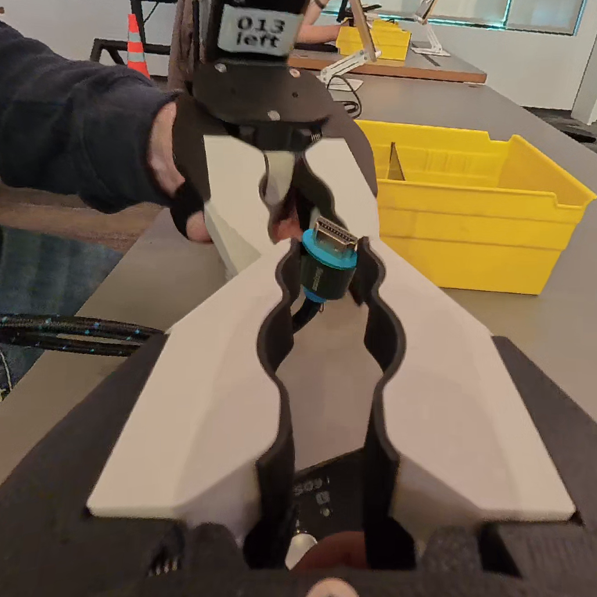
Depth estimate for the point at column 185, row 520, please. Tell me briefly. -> Looks like 6.4 centimeters.
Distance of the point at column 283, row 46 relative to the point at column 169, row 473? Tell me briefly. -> roughly 23.5 centimeters
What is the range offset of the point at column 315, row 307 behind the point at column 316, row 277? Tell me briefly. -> 3.9 centimeters more distance.
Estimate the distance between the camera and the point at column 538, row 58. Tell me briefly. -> It's about 448.0 centimeters away.
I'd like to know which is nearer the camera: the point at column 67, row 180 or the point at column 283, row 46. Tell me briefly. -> That would be the point at column 283, row 46.
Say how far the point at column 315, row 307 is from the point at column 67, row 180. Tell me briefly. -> ~25.5 centimeters
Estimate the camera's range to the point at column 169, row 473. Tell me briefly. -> 6.9 centimeters or so.
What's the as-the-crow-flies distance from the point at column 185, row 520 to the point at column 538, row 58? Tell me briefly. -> I get 560.4 centimeters.
